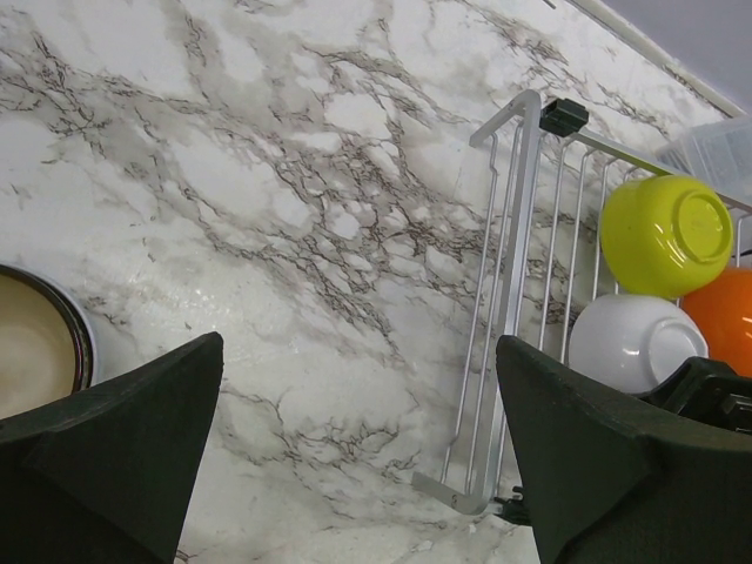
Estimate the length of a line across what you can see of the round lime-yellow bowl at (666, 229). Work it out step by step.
Real size ≈ 10.0 cm
Edge pixels: (666, 176), (666, 297)
Size in pixels = 297 − 176 = 121 px
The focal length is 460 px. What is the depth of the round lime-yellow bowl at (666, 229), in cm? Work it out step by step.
Depth = focal length × real size ÷ size in pixels = 460 × 10.0 ÷ 121 = 38.0 cm
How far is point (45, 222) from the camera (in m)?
0.303
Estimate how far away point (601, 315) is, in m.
0.373
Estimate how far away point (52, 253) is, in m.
0.302
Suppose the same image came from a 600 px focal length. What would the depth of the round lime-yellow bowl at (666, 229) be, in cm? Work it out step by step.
Depth = focal length × real size ÷ size in pixels = 600 × 10.0 ÷ 121 = 49.6 cm
